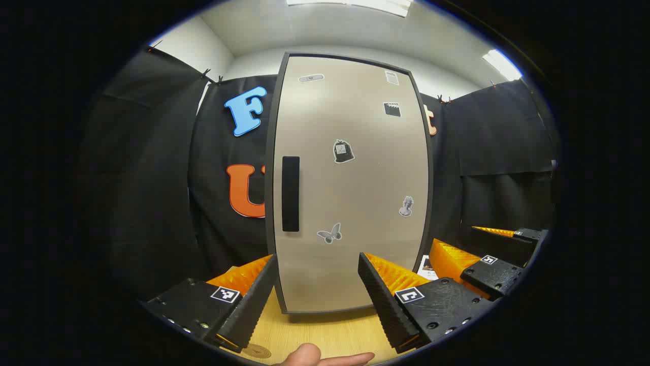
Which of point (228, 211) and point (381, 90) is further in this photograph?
point (228, 211)

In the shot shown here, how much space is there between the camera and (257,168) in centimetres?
89.3

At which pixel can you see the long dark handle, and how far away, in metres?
(290, 193), 0.313 metres

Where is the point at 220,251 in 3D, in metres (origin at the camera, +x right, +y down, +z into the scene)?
(-0.691, 0.511, 0.847)

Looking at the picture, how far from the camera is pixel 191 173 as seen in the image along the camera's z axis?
74.9cm

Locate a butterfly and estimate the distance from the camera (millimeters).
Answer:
(329, 234), 328 millimeters

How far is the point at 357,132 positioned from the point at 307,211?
217mm

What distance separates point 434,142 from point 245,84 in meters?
1.482

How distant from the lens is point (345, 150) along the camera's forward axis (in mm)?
330

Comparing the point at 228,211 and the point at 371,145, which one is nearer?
the point at 371,145

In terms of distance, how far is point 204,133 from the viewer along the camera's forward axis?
2.685 feet

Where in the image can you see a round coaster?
(255,349)

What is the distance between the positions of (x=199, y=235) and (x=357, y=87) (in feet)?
3.835

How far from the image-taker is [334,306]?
33.4cm

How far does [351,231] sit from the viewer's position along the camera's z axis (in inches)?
13.08

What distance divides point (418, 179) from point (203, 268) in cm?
129.4

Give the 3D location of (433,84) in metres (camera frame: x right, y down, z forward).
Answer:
(1.063, -1.098, 1.001)

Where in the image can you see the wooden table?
[325, 333]

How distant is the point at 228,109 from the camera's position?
0.872m

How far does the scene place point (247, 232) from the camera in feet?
2.882

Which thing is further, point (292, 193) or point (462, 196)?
point (462, 196)
